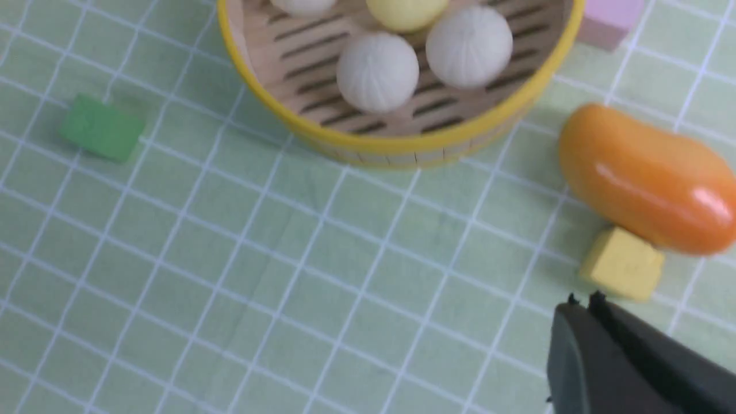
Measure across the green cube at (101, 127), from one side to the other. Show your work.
Physical span: about 3.4 cm
Edge pixels: (91, 152), (111, 107)
Apparent span = sqrt((111 - 91)^2 + (152 - 107)^2) = 49 px
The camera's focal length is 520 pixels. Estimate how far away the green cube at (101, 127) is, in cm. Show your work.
Depth = focal length * physical span / apparent span = 520 * 3.4 / 49 = 36.1 cm
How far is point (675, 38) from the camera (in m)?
0.353
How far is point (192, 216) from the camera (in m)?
0.382
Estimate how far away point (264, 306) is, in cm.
36.9
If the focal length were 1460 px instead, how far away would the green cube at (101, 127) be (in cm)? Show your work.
Depth = focal length * physical span / apparent span = 1460 * 3.4 / 49 = 101.3 cm
